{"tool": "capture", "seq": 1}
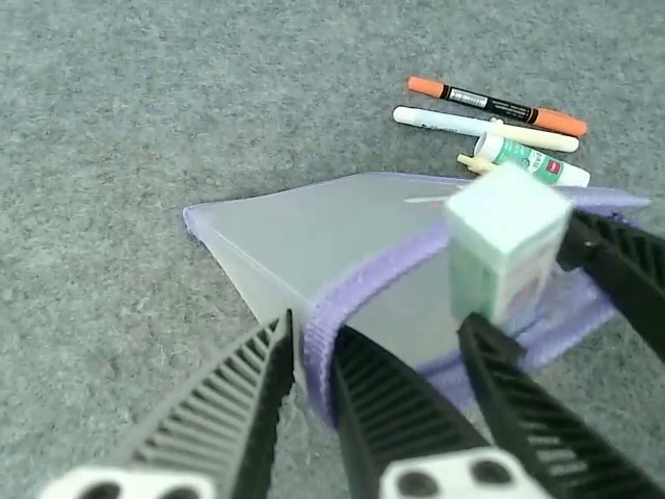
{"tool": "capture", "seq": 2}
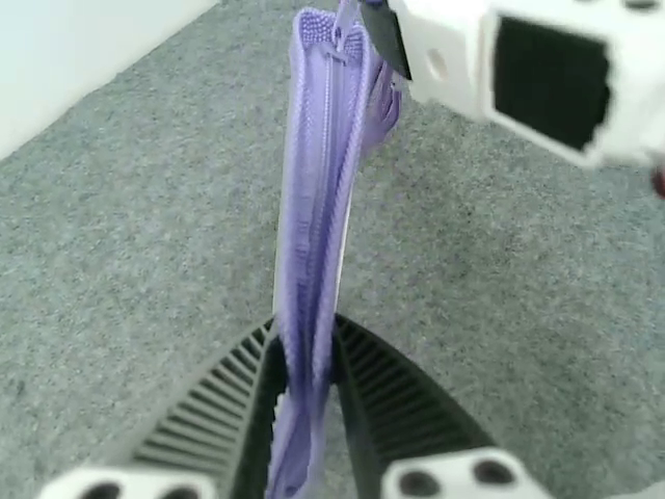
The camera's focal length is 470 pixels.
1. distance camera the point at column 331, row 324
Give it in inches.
4.8 inches
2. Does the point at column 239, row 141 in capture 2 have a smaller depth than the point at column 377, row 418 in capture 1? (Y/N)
N
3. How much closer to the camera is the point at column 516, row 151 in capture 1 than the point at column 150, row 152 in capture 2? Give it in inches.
3.0 inches
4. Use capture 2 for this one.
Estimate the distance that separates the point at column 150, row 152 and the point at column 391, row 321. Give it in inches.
10.1 inches
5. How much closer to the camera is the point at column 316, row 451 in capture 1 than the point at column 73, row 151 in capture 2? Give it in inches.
5.5 inches
